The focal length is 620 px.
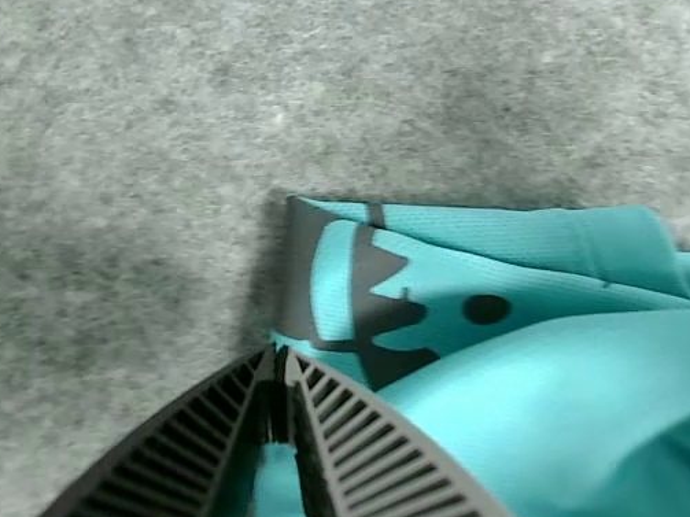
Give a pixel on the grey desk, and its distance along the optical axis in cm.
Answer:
(76,147), 15.9 cm

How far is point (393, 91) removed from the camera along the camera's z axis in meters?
0.17

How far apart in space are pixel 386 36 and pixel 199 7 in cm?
5.1

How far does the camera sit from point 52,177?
15.7 cm

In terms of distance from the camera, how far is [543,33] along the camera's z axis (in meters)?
0.18

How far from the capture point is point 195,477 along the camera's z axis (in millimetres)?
89

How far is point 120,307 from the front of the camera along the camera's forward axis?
15.5 centimetres

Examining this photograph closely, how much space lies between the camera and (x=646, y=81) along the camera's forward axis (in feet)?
0.58

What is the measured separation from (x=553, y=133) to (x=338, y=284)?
7.7cm

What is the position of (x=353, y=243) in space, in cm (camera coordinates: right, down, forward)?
(0.2, -0.3, 14.2)

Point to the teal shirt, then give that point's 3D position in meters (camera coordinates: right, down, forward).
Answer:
[554, 406], at (0.045, 0.032, 0.137)

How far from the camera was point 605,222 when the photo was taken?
0.499 ft

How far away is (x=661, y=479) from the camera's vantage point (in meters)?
0.15

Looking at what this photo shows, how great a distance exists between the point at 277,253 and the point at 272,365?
4.2 cm

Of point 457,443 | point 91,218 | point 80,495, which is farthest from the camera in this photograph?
point 91,218

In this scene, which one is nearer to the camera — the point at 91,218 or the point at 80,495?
the point at 80,495

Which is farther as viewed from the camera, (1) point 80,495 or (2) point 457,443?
(2) point 457,443

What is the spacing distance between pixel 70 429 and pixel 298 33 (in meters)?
0.12

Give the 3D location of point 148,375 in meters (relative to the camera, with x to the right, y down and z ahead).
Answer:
(-0.050, 0.029, 0.154)
